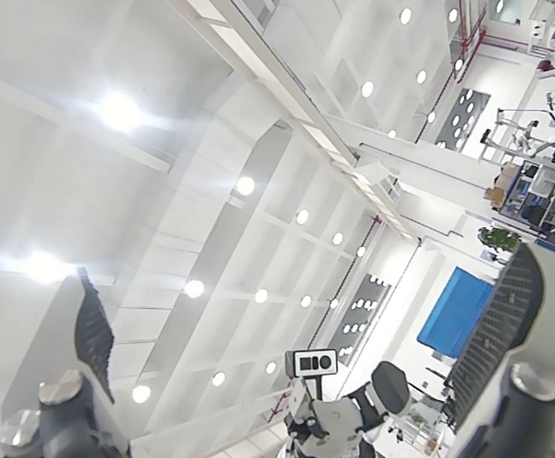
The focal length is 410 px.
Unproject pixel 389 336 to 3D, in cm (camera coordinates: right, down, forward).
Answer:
(201.1, 183.1, 705.5)

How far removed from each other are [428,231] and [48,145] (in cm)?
588.1

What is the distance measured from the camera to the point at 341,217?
785.4 cm

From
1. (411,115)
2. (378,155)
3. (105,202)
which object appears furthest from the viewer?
(411,115)

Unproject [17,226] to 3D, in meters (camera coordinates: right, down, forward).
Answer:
(-2.675, -0.046, 4.110)

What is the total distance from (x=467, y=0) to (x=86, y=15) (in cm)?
693.1

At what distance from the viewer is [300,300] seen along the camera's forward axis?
25.632 feet

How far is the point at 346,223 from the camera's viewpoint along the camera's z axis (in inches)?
310.96

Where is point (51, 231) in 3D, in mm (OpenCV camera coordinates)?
(-2450, 5, 4376)

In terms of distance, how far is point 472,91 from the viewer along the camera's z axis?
24.138ft

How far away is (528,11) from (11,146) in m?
8.406

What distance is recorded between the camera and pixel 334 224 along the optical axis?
7.840 metres

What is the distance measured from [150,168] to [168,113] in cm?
67.5

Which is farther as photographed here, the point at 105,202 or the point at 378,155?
the point at 378,155

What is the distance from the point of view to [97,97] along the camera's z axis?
4161 millimetres

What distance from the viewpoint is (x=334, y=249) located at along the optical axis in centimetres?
791.5

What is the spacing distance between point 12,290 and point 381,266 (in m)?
5.844

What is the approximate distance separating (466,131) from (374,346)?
410.0cm

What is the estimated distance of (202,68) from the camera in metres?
4.845

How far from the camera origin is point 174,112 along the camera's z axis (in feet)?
15.798

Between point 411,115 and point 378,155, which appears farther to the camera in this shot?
point 411,115

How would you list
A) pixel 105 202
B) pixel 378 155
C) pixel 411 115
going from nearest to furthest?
pixel 105 202, pixel 378 155, pixel 411 115
